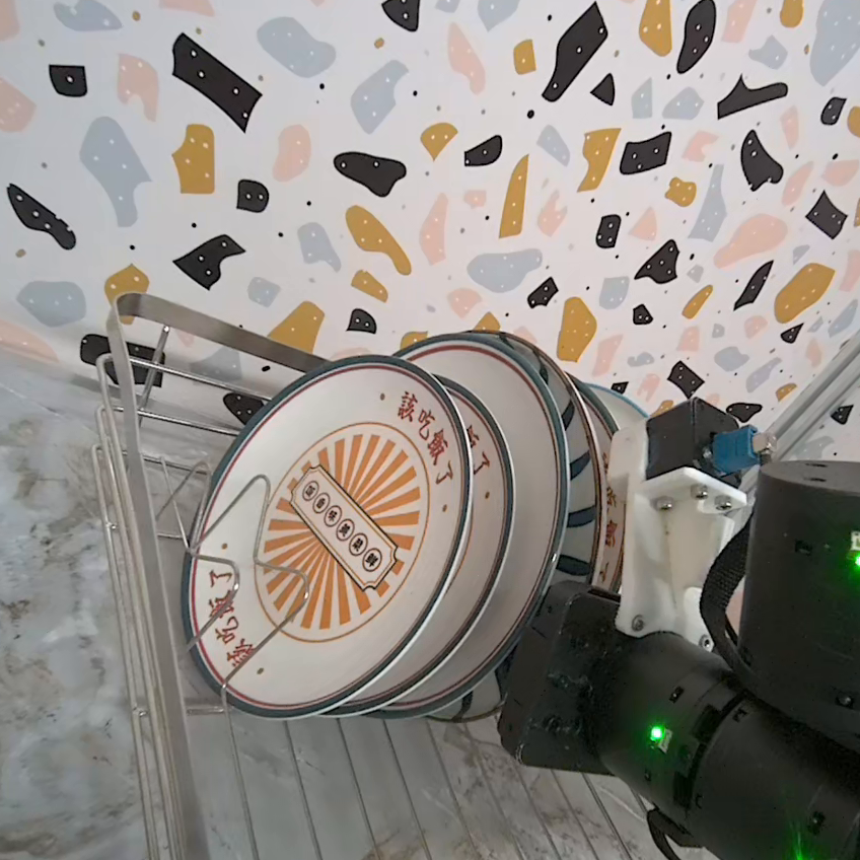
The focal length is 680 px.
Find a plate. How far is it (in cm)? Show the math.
Pixel: (330, 540)
Opposite edges: (278, 716), (382, 357)
Size in the image = sqrt((382 - 278)^2 + (716 - 357)^2) = 374 px
Actual size ≈ 17.7 cm
Distance from the camera = focal length * actual size / size in the image = 680 * 17.7 / 374 = 32.2 cm
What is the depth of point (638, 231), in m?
0.59
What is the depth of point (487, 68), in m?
0.47
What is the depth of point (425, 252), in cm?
53.7
